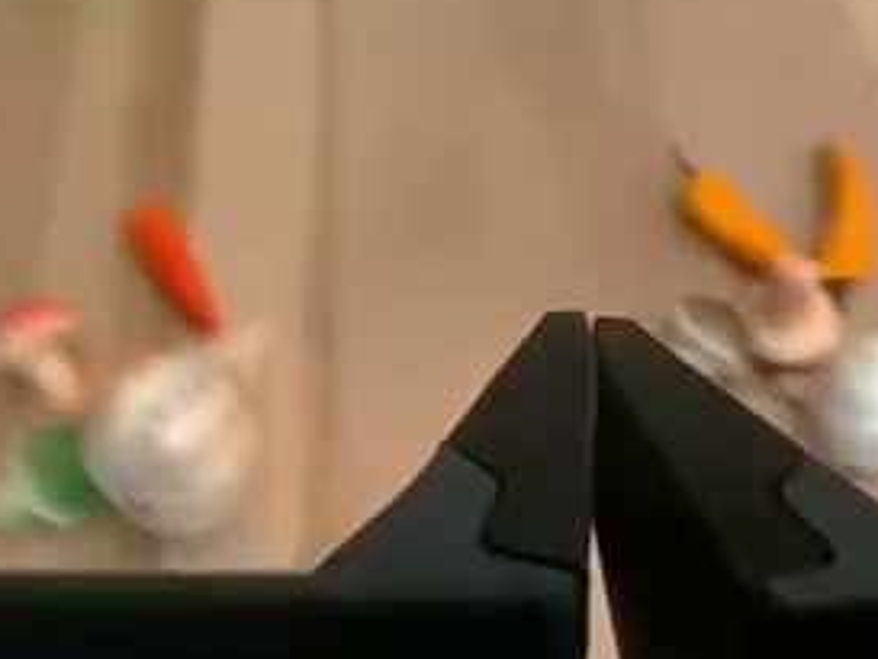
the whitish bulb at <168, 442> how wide 4.1 centimetres
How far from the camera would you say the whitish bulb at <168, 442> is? 25.3 centimetres
